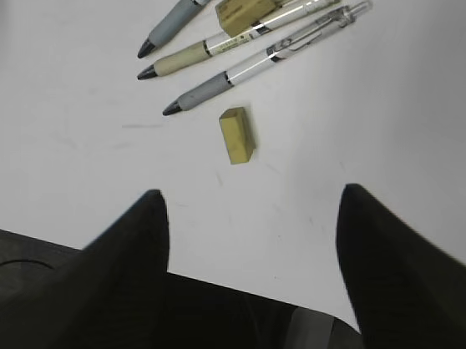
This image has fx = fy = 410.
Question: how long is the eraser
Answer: 3.6 centimeters

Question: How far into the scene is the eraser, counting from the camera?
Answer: 25.6 centimeters

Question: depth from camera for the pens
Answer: 25.9 centimeters

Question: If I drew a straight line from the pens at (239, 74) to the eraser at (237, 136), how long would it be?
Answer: 3.9 centimeters

